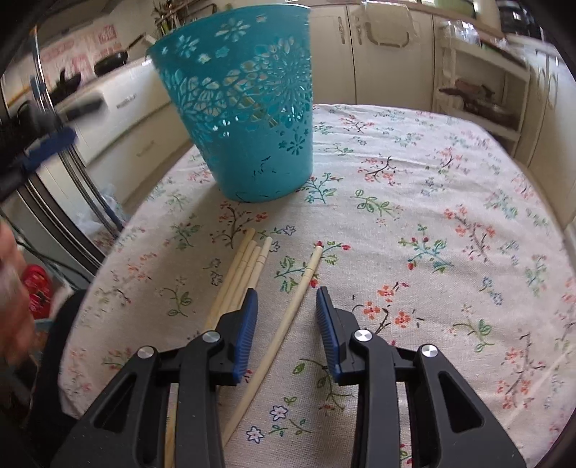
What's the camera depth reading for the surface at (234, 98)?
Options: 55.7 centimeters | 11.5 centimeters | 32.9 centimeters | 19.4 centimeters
11.5 centimeters

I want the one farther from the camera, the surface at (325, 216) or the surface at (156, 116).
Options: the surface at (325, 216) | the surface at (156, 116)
the surface at (156, 116)

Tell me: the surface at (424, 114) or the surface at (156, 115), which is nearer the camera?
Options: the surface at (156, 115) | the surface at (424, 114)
the surface at (424, 114)

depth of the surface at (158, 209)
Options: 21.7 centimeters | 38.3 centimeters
21.7 centimeters

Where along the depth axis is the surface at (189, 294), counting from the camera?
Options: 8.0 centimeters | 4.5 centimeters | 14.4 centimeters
14.4 centimeters

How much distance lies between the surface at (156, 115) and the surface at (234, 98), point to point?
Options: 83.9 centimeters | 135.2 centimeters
135.2 centimeters

